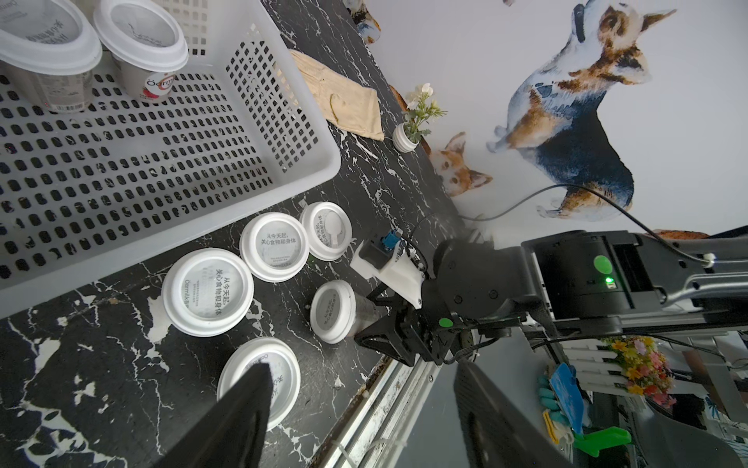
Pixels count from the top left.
For this image, determine the depth of the white slotted basket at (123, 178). -> 0.269 metres
To get my fingers lined up with the white slotted basket, which way and how far do I move sideways? -> 0.250 metres to the left
